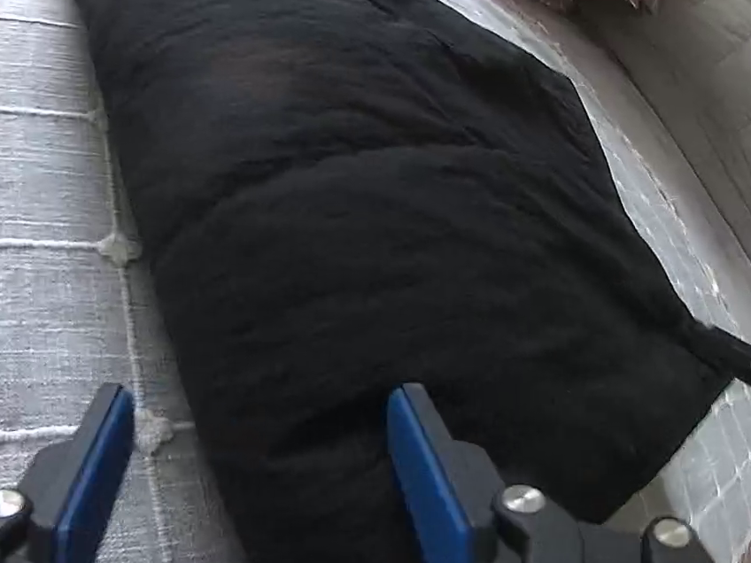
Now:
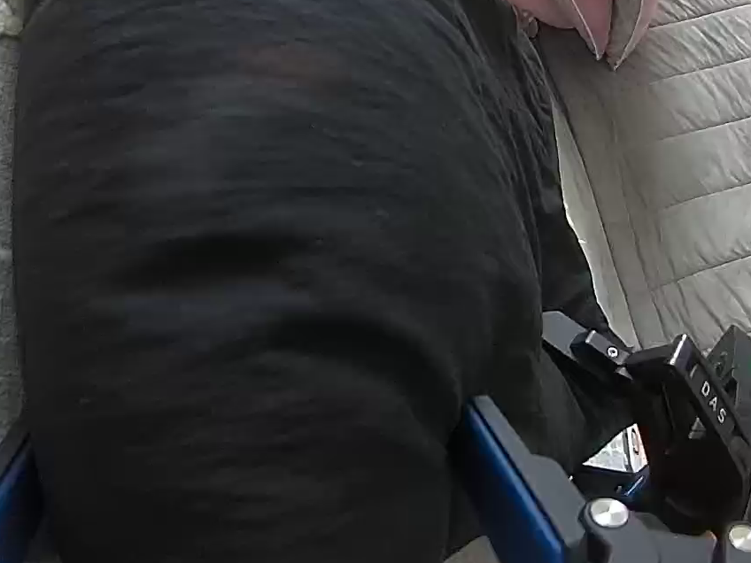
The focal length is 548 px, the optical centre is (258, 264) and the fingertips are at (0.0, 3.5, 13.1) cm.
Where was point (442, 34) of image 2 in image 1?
[455, 171]
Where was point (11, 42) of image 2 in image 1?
[137, 264]
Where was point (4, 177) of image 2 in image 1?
[169, 373]
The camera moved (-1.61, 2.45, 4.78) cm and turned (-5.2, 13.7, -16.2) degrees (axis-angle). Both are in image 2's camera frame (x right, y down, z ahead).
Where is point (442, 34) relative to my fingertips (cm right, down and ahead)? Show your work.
Match in image 1: (455, 171)
Lens distortion: too large to triangulate
Estimated depth: about 11.2 cm
Right of the camera: about 4.2 cm
Down from the camera: about -5.2 cm
From the fingertips = (right, down, depth) - fingertips = (4.2, -5.2, 11.2) - (0.0, 3.5, 13.1) = (4.2, -8.7, -1.9) cm
Would closing now pinch that exact spot? no
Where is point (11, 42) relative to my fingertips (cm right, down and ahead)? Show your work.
Match in image 1: (137, 264)
Lens distortion: too large to triangulate
Estimated depth: about 12.6 cm
Right of the camera: about -6.6 cm
Down from the camera: about -5.9 cm
From the fingertips = (right, down, depth) - fingertips = (-6.6, -5.9, 12.6) - (0.0, 3.5, 13.1) = (-6.6, -9.4, -0.5) cm
Would closing now pinch that exact spot? no
